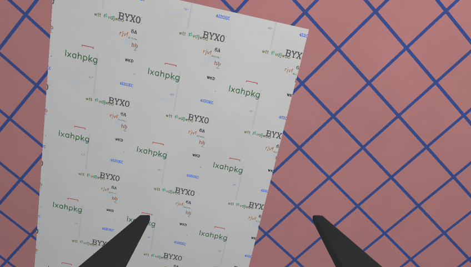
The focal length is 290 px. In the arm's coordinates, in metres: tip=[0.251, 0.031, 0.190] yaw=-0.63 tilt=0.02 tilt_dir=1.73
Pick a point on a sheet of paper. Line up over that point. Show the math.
Sheet of paper: at (161, 129)
Spot straight below the gripper: (233, 164)
Error right in the image ~ -0.064 m
Error up in the image ~ 0.031 m
Image right, in the arm's axes = (cos(yaw), sin(yaw)) = (cos(-0.63), sin(-0.63)) = (0.808, -0.589)
Image up, in the arm's axes = (-sin(yaw), cos(yaw)) = (0.589, 0.808)
Move = error right * image right + error up * image up = -0.064 * (0.808, -0.589) + 0.031 * (0.589, 0.808) = (-0.033, 0.063) m
New position = tip + move = (0.251, 0.031) + (-0.033, 0.063) = (0.218, 0.094) m
Distance to move = sqrt((-0.033)**2 + 0.063**2) = 0.071 m
Lined up already (within 0.02 m)? 0.071 >= 0.02, so no
